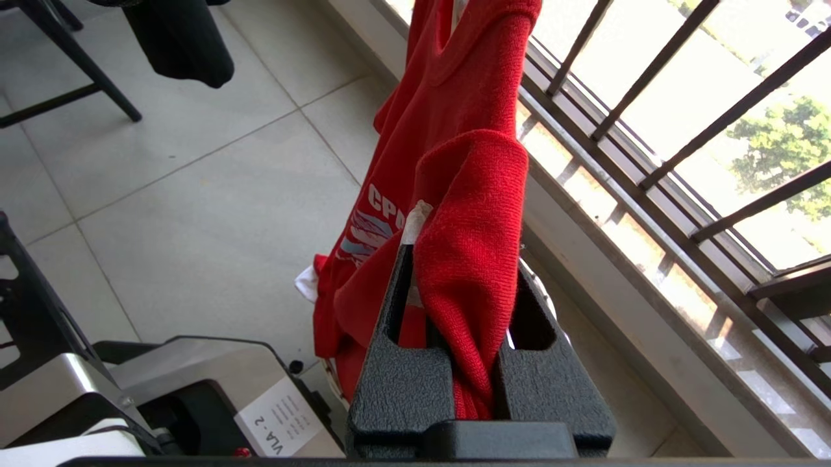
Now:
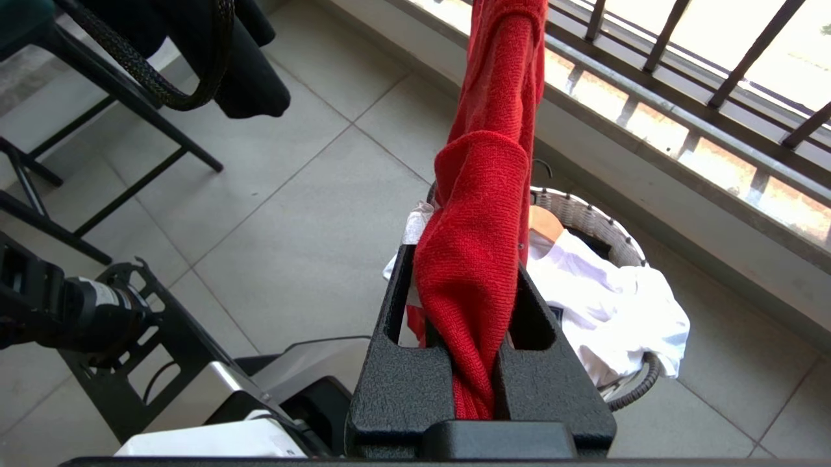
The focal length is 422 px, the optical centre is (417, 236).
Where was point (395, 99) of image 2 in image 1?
[350, 96]
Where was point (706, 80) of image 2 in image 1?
[641, 162]
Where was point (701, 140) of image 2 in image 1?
[626, 215]
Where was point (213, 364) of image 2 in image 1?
[65, 356]
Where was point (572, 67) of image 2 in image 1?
[528, 115]
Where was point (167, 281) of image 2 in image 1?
[39, 231]
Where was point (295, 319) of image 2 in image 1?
[187, 303]
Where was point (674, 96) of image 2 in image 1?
[611, 168]
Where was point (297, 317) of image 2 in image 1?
[189, 302]
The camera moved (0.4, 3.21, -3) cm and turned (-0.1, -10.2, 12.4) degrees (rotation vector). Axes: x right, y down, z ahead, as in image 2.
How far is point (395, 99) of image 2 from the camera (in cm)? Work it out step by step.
Match in image 1: (350, 96)
Lens distortion: small
With the camera's turn undone = (350, 96) rotated by (0.1, 10.2, -12.4) degrees = (397, 107)
Parallax in y = 107 - 99 = 8 px, too small to triangulate
Depth ≈ 118.5 cm
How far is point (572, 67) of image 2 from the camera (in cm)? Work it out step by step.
Match in image 1: (528, 115)
Lens distortion: small
With the camera's turn undone = (528, 115) rotated by (0.1, 10.2, -12.4) degrees = (581, 76)
Parallax in x = 581 - 572 = 9 px, too small to triangulate
Depth ≈ 81.9 cm
